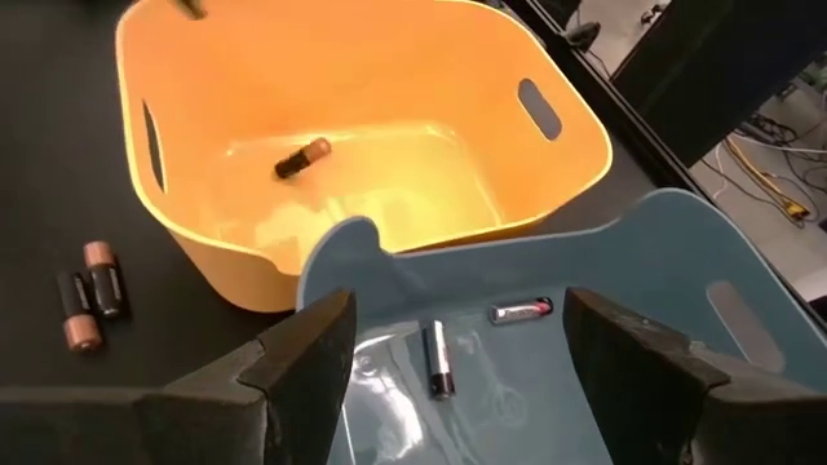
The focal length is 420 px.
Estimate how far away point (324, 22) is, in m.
0.309
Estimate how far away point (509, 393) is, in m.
0.291
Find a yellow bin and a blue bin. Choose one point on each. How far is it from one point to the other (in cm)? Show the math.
Yellow bin: at (389, 78), depth ≈ 36.5 cm
Blue bin: at (672, 277), depth ≈ 29.7 cm
Difference in the image plane ≈ 26.4 cm
Depth difference = 36.5 - 29.7 = 6.8 cm
Straight-line distance = √(difference in the image plane² + depth difference²) = √(26.4² + 6.8²) = 27.3 cm
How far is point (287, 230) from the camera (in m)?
0.316
